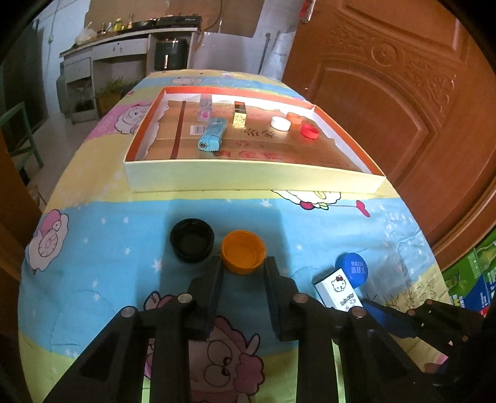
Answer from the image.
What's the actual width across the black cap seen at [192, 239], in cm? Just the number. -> 3.0
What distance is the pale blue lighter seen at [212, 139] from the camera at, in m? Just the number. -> 0.185
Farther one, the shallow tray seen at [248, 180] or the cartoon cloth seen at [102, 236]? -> shallow tray
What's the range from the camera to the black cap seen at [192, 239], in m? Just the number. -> 0.128
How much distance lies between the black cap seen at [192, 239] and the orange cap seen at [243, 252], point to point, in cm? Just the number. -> 3.6
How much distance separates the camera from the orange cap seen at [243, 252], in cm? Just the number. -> 12.7
